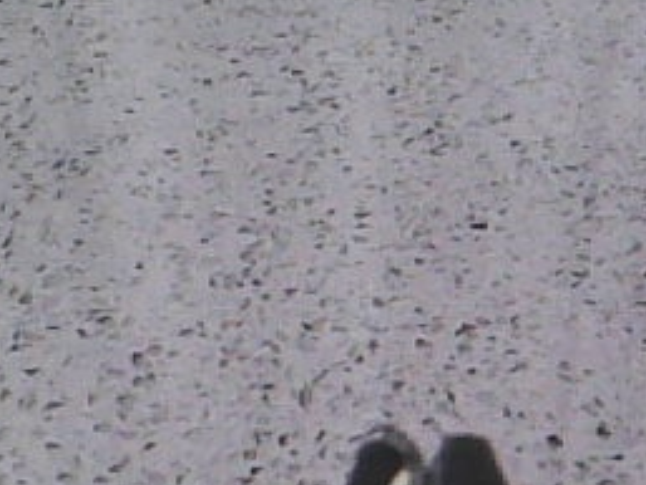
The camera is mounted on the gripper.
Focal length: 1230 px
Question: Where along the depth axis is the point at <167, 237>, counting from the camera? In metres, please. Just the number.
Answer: 0.216

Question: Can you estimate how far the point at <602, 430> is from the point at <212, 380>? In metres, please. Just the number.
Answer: 0.059

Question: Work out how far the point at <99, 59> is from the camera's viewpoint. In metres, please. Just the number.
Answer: 0.262

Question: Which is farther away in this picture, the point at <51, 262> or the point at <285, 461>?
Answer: point at <51, 262>

